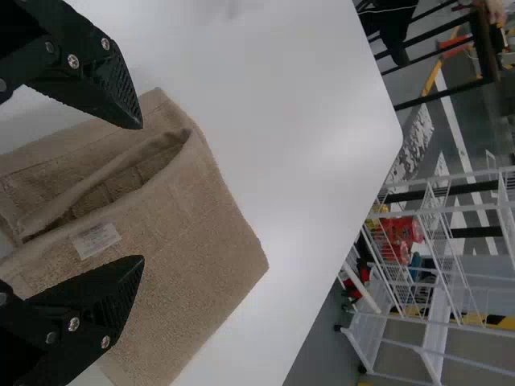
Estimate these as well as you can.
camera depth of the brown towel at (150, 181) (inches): 10
